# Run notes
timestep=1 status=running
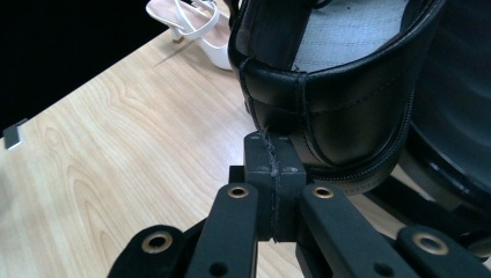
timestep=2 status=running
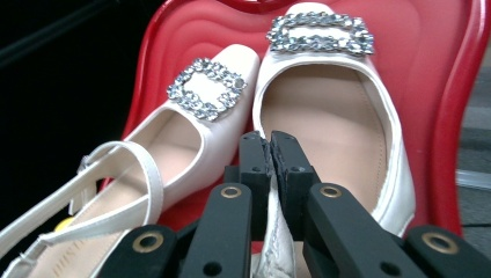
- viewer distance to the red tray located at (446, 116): 5.4 inches
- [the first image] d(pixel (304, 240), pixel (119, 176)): 11.4 inches
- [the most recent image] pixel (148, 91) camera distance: 10.2 inches
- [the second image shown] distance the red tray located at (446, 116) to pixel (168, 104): 6.8 inches
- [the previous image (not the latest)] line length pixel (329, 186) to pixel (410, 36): 2.0 inches
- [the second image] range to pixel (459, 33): 5.8 inches
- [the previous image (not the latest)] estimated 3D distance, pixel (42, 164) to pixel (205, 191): 9.7 inches
